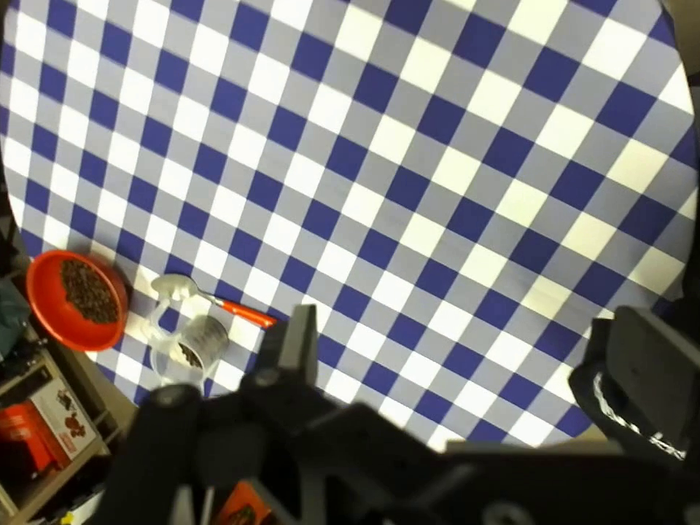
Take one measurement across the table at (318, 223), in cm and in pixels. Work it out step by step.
Physical size ≈ 94.4 cm
Opposite edges: (17, 223), (694, 223)
Size in pixels = 694 − 17 = 677 px
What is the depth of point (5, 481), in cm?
184.4
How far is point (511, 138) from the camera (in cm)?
59.3
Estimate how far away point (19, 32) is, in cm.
72.5
